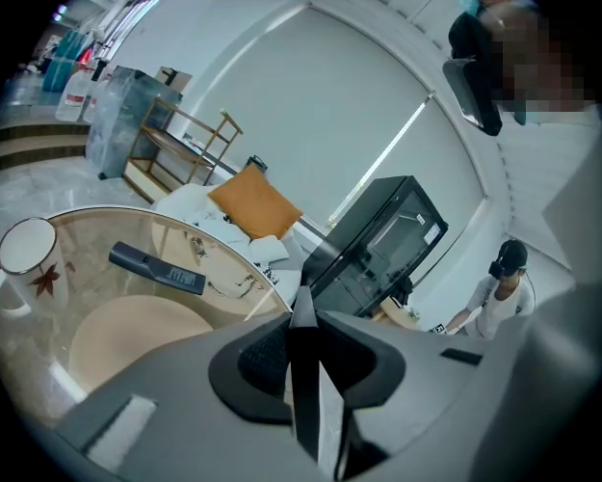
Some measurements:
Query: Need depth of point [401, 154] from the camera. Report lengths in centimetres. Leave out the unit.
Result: 111
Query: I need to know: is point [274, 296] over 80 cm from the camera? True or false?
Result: false
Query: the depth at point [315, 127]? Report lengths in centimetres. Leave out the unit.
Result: 103
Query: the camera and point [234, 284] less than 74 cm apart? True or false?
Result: true
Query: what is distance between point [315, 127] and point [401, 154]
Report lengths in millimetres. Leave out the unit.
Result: 849
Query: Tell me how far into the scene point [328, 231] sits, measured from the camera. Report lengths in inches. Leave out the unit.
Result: 55
